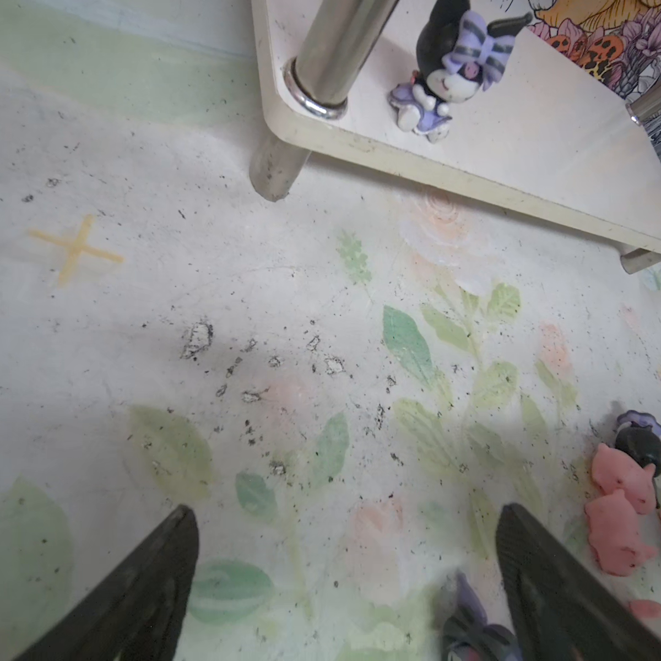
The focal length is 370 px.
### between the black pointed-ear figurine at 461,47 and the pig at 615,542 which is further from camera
Farther: the pig

